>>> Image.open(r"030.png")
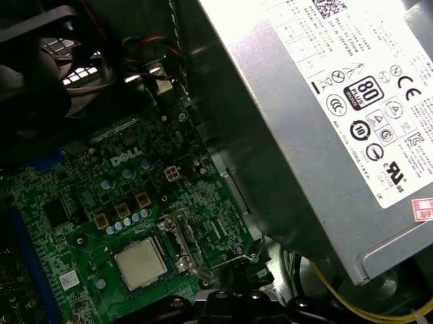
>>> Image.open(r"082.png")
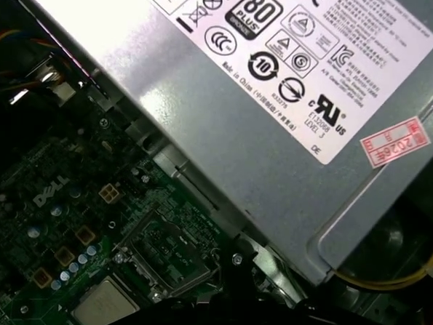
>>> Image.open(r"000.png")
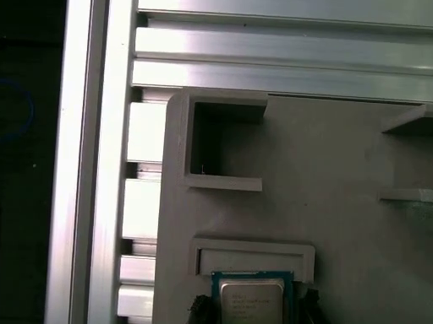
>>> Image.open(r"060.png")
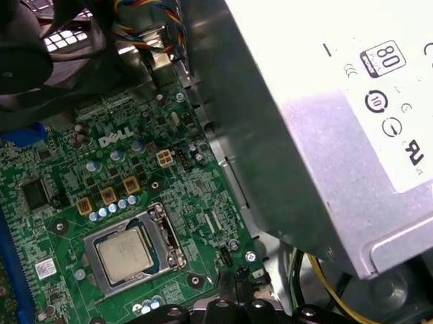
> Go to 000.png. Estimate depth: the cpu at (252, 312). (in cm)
Somewhere near 14.8 cm.
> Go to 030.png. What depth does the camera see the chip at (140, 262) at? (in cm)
Roughly 20.9 cm from the viewpoint.
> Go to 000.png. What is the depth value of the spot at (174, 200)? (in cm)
The camera is 16.9 cm from the spot at (174, 200).
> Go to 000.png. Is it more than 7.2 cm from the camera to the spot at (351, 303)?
yep
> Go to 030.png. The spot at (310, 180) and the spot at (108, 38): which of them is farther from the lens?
I think the spot at (108, 38).
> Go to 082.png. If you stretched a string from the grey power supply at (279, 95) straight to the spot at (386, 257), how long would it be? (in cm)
My estimate is 20.4 cm.
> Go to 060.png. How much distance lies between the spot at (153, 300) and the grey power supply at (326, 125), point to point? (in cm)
Just about 17.9 cm.
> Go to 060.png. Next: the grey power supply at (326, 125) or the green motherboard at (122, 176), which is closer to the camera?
The grey power supply is nearer the lens.
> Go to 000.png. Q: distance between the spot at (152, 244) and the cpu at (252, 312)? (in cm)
They're about 6.1 cm apart.
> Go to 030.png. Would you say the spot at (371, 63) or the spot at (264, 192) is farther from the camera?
My answer is the spot at (264, 192).
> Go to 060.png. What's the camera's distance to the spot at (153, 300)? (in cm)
Around 20.1 cm.
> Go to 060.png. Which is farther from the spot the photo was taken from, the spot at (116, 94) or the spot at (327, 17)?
The spot at (116, 94), it's more distant.
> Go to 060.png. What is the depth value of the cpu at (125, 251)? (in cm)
That's 20.2 cm.
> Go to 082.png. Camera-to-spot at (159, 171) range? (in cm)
20.3 cm from the camera.
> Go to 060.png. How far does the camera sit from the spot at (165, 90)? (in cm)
Depth: 22.7 cm.
